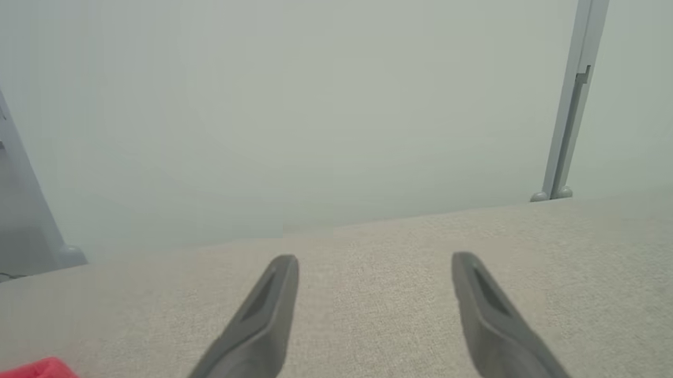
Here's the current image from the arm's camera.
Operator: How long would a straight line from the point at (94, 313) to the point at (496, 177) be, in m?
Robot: I'd say 0.73 meters.
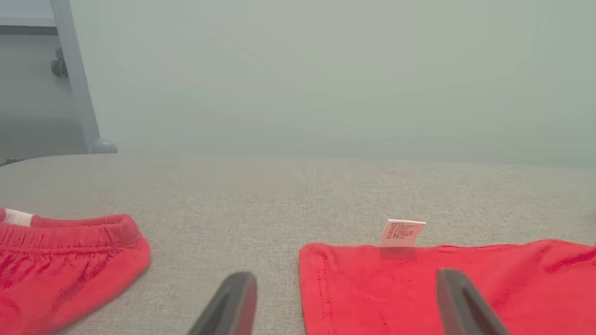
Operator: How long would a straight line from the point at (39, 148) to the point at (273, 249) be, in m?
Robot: I'd say 1.46 meters.
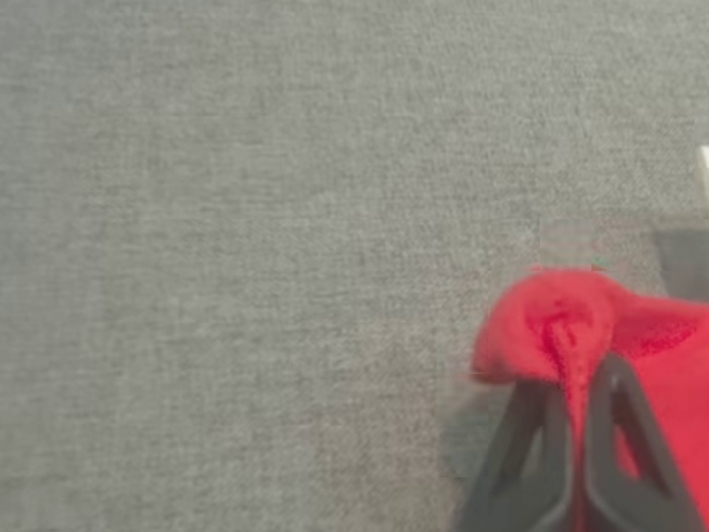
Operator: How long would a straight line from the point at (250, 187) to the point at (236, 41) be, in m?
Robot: I'd say 0.04 meters.
